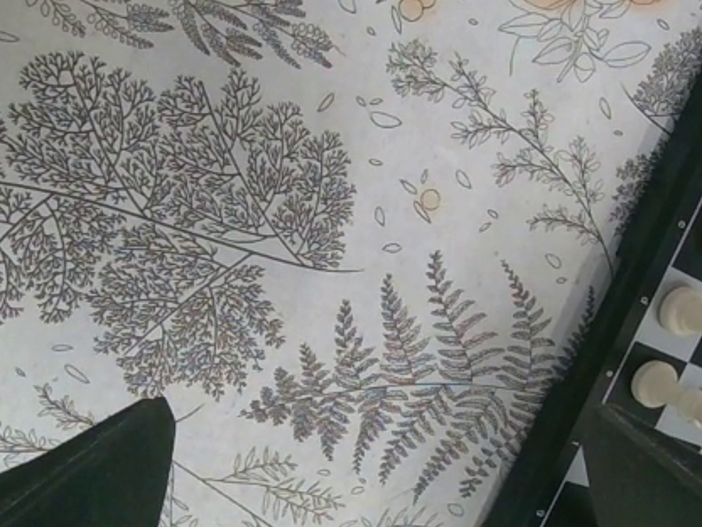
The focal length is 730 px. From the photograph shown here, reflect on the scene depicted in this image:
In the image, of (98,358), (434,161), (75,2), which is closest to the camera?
(75,2)

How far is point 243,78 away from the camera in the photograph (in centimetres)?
22.8

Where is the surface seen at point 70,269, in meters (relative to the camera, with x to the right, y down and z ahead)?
(-0.085, 0.002, 0.225)

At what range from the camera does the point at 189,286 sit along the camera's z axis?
9.33 inches

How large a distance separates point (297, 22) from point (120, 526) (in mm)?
162

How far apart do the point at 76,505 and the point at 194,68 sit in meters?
0.15

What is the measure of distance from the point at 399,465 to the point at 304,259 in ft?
0.30

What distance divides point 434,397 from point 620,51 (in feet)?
0.47

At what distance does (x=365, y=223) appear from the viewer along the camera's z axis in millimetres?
250

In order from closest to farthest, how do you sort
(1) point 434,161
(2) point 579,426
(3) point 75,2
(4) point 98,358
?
(3) point 75,2, (4) point 98,358, (1) point 434,161, (2) point 579,426

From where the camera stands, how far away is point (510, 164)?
0.26 m

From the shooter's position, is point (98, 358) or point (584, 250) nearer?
point (98, 358)

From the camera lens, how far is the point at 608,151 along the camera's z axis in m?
0.27

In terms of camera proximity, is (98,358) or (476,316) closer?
(98,358)

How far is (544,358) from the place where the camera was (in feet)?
0.94

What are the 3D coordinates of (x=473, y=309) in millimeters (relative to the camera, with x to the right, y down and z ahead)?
(46, 18, 271)

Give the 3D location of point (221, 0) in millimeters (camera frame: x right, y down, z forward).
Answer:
(-37, -76, 221)

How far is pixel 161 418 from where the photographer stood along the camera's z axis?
0.14 metres

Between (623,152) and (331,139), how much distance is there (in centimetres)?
11.6

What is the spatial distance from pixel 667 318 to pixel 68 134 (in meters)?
0.22

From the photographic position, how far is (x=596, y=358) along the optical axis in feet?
0.91

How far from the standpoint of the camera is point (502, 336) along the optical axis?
27.8 cm

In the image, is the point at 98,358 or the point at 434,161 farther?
the point at 434,161
